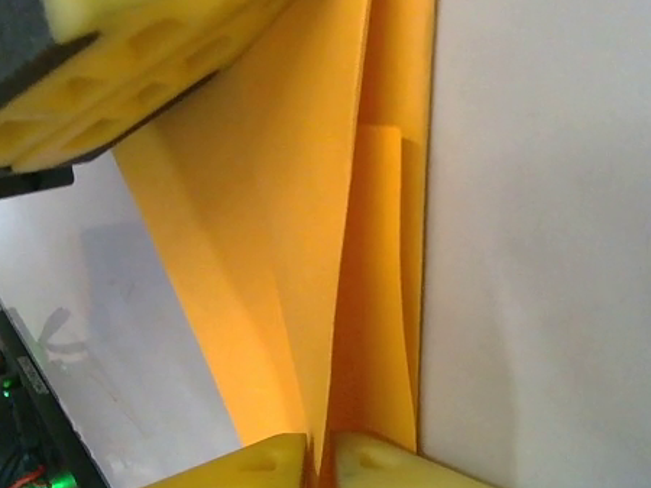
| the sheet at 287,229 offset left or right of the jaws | 6 millimeters to the left |
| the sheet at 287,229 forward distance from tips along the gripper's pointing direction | 19 millimeters |
